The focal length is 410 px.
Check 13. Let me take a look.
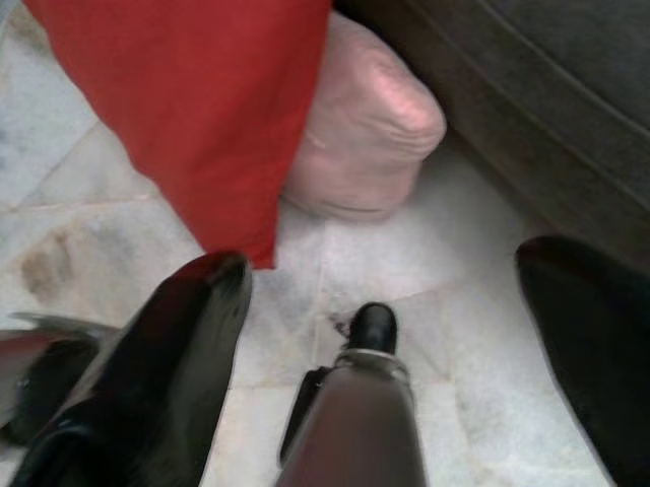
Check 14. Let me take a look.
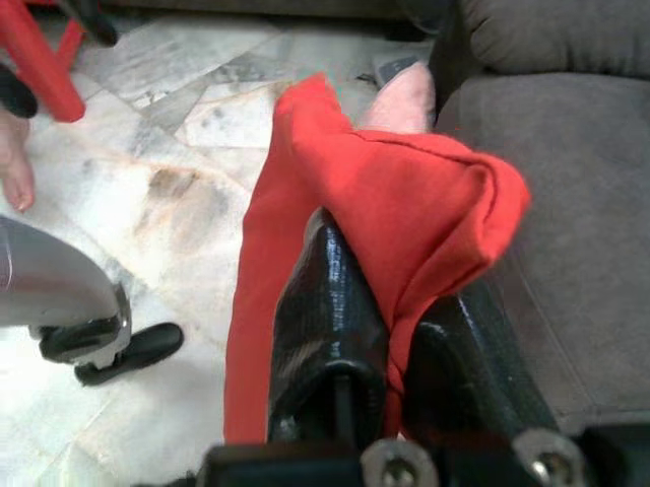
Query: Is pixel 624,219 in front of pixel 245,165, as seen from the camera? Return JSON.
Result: {"estimate": true}
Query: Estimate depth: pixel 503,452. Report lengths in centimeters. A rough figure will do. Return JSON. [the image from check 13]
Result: {"estimate_cm": 60}
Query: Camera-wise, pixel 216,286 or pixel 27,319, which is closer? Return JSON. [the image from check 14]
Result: {"estimate": "pixel 27,319"}
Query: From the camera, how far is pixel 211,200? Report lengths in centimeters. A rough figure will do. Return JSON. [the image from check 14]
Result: {"estimate_cm": 98}
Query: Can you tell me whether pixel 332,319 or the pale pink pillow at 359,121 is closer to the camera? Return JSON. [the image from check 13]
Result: {"estimate": "pale pink pillow at 359,121"}
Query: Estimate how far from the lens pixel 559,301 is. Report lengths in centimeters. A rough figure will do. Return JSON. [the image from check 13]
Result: {"estimate_cm": 8}
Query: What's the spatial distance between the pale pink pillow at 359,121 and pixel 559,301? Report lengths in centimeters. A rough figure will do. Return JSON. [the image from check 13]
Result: {"estimate_cm": 26}
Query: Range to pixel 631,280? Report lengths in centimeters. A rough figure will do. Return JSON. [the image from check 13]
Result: {"estimate_cm": 7}
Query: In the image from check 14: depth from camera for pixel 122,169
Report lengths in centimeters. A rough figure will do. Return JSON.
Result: {"estimate_cm": 99}
